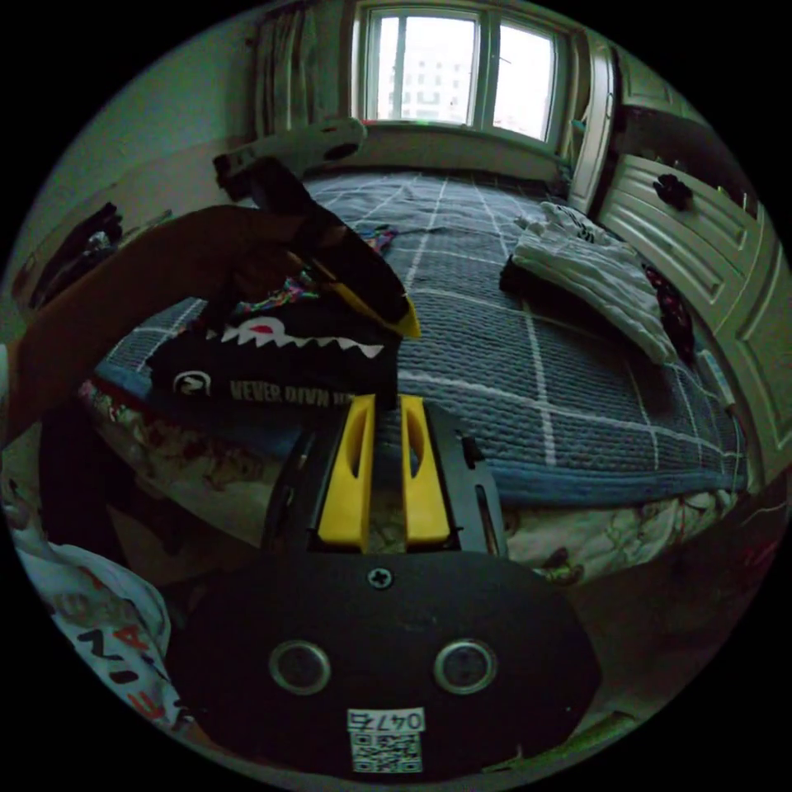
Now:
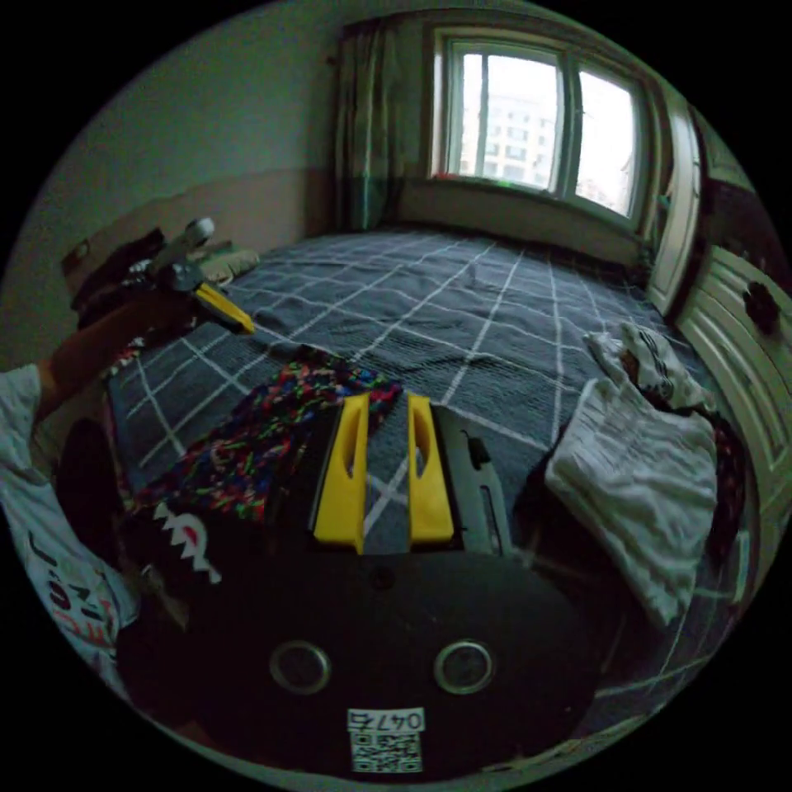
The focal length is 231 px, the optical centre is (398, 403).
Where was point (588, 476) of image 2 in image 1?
[540, 251]
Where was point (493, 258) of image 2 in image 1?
[422, 183]
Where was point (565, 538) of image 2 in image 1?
[545, 305]
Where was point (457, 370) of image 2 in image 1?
[421, 235]
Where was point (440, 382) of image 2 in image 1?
[411, 241]
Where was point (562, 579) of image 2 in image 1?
[558, 327]
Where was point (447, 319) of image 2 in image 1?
[400, 215]
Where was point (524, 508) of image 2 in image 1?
[506, 289]
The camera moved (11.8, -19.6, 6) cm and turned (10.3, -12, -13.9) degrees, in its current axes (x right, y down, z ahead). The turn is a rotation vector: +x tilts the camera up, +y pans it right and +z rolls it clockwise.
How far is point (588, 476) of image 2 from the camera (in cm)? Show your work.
Same point in image 1: (540, 251)
Lens distortion: too large to triangulate
Depth by eye ~ 18.6 cm
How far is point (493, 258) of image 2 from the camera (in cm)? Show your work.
Same point in image 1: (422, 183)
Lens distortion: too large to triangulate
Depth by eye ~ 93.0 cm
